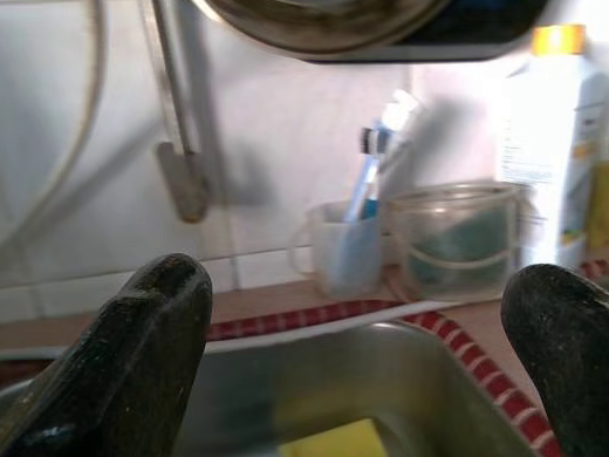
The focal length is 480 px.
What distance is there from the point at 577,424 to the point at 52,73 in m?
0.44

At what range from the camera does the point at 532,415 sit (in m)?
0.28

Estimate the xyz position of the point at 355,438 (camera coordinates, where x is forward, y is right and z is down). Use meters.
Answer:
(0.426, 0.047, 0.194)

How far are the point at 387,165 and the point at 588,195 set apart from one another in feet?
0.66

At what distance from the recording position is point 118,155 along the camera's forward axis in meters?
0.42

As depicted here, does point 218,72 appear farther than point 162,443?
Yes

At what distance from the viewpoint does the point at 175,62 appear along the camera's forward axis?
39.8 cm

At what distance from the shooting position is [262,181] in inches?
17.81

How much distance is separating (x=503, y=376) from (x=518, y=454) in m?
0.05

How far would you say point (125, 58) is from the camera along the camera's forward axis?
399 millimetres

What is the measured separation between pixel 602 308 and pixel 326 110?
38.7 centimetres

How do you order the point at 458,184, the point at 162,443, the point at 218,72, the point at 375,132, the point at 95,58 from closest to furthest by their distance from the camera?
the point at 162,443 → the point at 95,58 → the point at 375,132 → the point at 218,72 → the point at 458,184

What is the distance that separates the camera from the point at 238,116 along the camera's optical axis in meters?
0.43

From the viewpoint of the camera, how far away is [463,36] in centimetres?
40.5

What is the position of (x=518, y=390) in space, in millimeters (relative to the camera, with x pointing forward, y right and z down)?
(299, 141, 107)

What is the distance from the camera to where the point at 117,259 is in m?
0.45

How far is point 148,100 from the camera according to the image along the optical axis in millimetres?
412

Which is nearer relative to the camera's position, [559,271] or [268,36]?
[559,271]

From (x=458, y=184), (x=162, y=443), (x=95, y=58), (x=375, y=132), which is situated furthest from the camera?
(x=458, y=184)

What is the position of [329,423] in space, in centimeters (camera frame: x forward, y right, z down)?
(44.0, 2.4, 18.5)

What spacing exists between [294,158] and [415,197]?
119mm

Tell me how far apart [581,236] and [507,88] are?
156 millimetres
